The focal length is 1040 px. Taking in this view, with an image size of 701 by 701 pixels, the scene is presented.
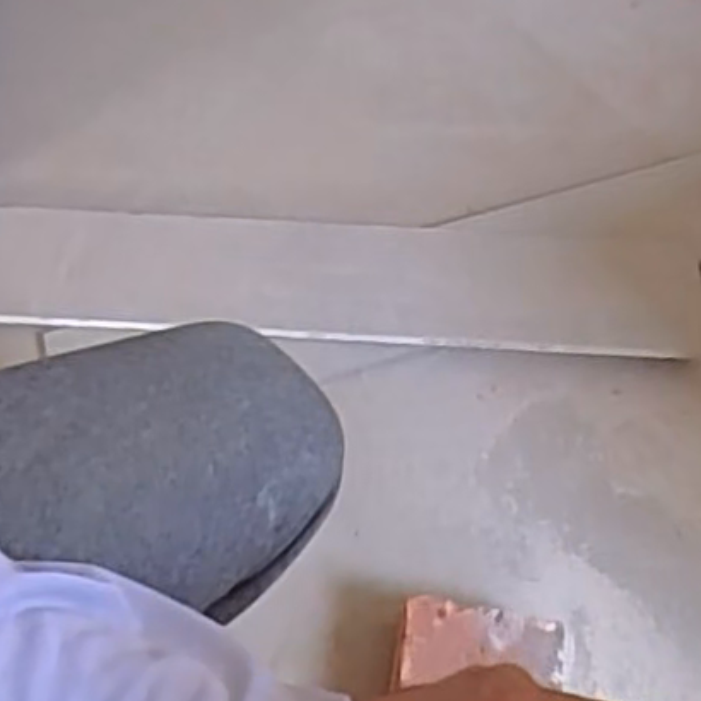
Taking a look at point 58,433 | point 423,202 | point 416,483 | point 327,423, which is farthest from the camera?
point 423,202

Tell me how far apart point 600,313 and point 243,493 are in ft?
1.303

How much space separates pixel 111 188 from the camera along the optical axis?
2.670 feet

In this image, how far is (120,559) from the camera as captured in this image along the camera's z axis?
42.3 cm

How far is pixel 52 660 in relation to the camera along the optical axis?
353mm

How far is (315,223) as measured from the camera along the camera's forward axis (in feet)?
2.613

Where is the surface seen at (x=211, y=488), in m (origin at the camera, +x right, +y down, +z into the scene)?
(-0.057, 0.055, 0.442)

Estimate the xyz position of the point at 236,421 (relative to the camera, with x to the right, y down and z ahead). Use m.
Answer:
(-0.047, 0.029, 0.448)

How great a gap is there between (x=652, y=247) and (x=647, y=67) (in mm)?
215

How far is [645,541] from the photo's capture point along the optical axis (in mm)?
711

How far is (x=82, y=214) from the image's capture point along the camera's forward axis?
0.787 meters

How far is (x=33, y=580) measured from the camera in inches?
14.63

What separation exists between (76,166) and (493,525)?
0.426 meters

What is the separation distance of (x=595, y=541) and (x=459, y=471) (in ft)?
0.334

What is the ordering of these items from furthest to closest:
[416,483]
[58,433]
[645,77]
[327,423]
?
[645,77] → [416,483] → [327,423] → [58,433]

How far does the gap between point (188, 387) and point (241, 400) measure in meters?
0.023

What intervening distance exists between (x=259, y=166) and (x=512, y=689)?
1.782ft

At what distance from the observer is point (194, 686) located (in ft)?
1.194

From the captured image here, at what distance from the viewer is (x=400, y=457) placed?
2.443 ft

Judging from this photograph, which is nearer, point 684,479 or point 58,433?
point 58,433

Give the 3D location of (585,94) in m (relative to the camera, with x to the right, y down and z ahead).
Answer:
(0.209, -0.227, 0.897)

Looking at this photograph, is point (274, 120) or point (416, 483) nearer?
point (416, 483)

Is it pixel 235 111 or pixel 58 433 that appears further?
pixel 235 111
